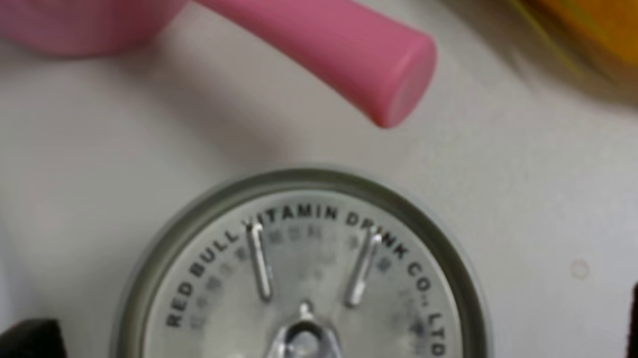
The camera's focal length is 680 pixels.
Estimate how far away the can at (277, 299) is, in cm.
10.6
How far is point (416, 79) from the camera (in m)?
0.134
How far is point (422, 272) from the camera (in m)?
0.109
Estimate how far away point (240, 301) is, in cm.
10.8
